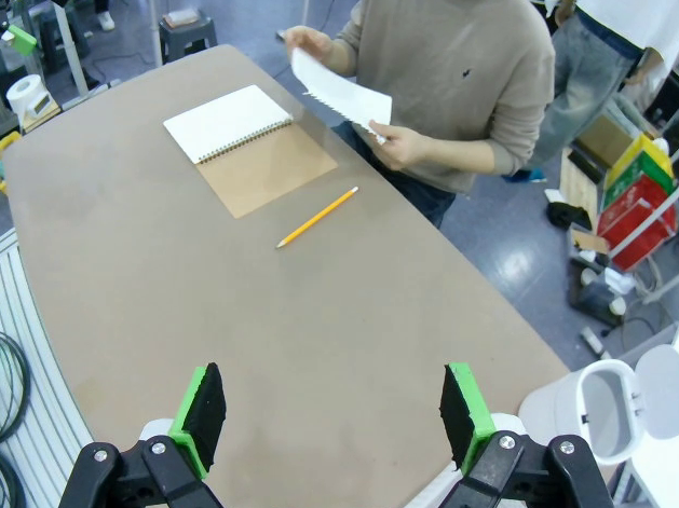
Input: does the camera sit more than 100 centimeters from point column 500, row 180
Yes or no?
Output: yes
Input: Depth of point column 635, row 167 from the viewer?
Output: Roughly 181 centimeters from the viewpoint.
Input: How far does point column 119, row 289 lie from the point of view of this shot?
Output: 50 centimeters or so.
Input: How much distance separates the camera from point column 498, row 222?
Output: Its depth is about 187 centimeters.
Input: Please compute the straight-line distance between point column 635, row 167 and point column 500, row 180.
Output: The distance is about 89 centimeters.
